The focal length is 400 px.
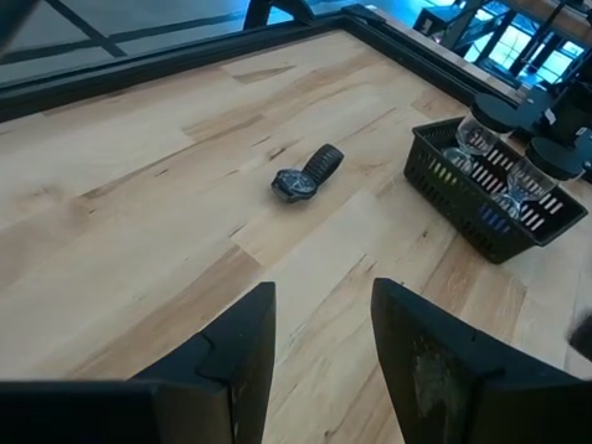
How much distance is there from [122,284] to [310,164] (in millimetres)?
186

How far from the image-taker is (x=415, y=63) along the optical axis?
627 mm

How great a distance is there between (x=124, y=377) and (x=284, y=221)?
0.165m

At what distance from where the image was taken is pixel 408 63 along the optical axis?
63.0 cm

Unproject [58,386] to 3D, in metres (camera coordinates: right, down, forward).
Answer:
(-0.021, 0.014, 0.034)

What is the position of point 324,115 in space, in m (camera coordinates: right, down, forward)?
(0.032, -0.120, 0.459)

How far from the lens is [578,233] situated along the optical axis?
459 millimetres

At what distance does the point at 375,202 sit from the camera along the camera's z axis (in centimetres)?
38.0

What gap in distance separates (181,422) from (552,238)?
37.7 centimetres

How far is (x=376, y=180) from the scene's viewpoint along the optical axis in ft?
1.332

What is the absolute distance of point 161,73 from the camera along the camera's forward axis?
0.407 m

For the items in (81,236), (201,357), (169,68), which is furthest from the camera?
(169,68)

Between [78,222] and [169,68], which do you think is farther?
[169,68]

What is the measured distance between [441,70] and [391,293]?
62.2cm

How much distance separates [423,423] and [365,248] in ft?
0.864

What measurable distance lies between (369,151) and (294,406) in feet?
0.940

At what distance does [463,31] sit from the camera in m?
1.764

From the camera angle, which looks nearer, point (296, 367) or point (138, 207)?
point (296, 367)

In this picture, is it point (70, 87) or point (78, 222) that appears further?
point (70, 87)

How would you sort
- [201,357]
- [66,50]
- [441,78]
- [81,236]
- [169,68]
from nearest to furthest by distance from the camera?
[201,357] → [81,236] → [169,68] → [441,78] → [66,50]

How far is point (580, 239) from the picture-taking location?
1.483 ft

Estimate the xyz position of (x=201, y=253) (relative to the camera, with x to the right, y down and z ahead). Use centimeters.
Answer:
(-6.6, 2.2, 28.2)

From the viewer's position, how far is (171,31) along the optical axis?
7.539 ft
